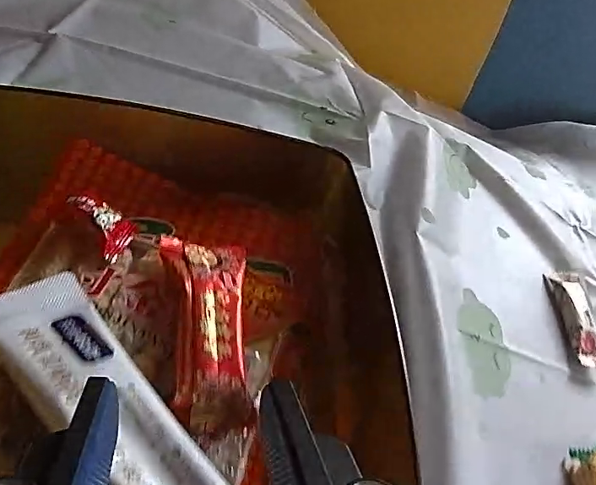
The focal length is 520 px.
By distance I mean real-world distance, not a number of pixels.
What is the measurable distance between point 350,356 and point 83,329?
4.31 inches

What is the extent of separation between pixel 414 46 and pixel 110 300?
33.38 inches

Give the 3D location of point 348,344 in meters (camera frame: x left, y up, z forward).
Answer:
(-0.022, -0.043, 0.221)

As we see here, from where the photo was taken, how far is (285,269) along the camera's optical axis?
237 mm

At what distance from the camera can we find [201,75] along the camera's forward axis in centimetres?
35.8

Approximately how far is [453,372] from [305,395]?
0.090 metres

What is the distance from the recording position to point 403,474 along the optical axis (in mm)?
158

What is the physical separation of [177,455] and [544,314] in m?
0.281

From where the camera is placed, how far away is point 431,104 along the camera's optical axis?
0.921 metres

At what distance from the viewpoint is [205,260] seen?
20.8cm

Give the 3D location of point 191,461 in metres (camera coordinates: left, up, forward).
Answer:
(0.029, -0.064, 0.140)

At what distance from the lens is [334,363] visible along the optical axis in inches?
8.73

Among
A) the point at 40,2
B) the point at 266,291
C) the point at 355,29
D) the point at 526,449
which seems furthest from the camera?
the point at 355,29

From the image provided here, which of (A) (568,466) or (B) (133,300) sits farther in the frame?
(A) (568,466)

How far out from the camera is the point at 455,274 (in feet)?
1.007

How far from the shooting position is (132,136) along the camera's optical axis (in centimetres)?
24.1

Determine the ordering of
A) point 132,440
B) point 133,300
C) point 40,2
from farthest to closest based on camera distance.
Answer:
point 40,2 > point 133,300 > point 132,440

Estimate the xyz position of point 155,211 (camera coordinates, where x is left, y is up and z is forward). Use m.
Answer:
(0.067, 0.015, 0.240)

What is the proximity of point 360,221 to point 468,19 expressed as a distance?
2.601 ft

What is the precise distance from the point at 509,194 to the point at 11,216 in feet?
1.187

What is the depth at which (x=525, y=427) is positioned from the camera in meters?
0.256

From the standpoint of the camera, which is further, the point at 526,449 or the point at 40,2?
the point at 40,2

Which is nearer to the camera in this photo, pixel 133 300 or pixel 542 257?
pixel 133 300
